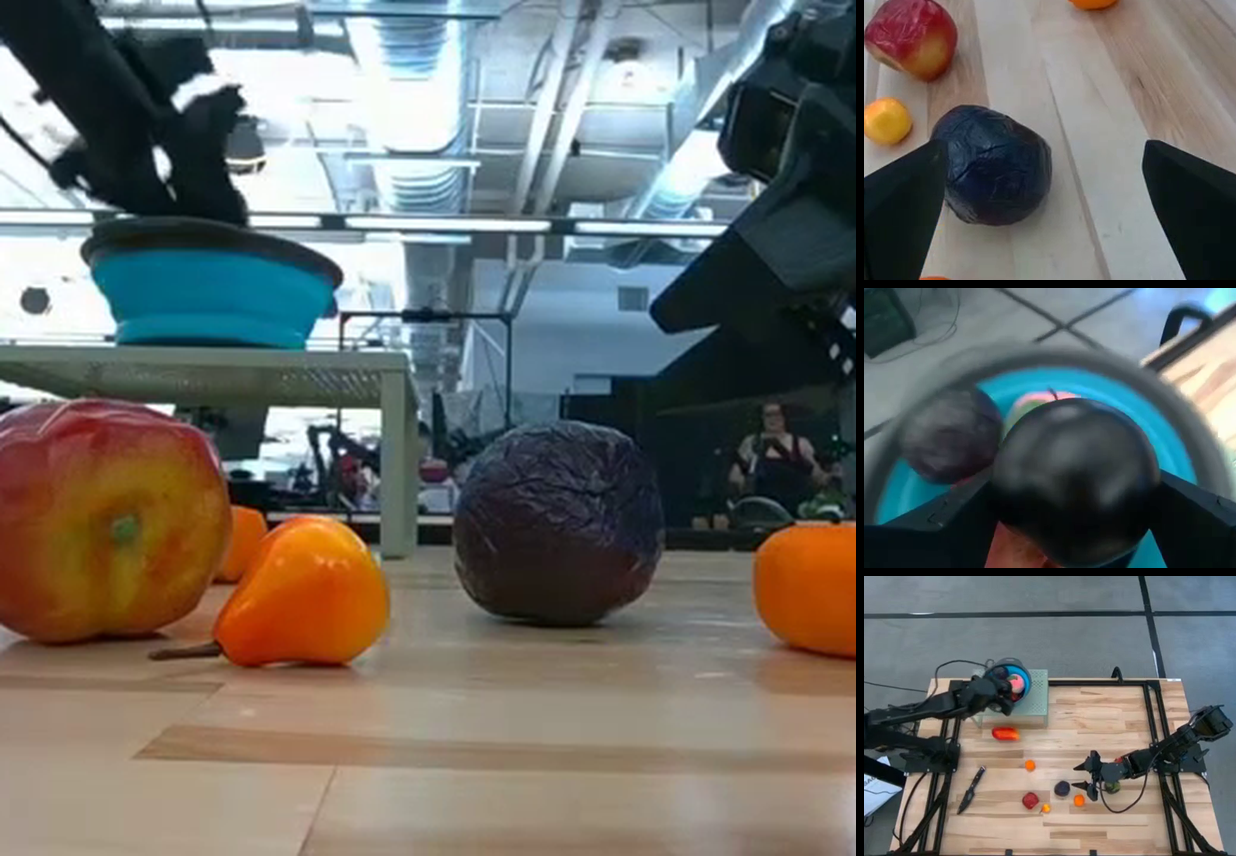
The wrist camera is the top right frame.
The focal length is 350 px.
How far does the TCP still need to travel forward to reach the level of the purple ball at <991, 166>? A rough figure will do. Tell me briefly. 4 cm from the fingertips.
I'd like to know the vertical offset, gripper frame, from my fingers' line to the purple ball at <991, 166>. A rough figure will do. Tell me briefly. Approximately 3 cm down.
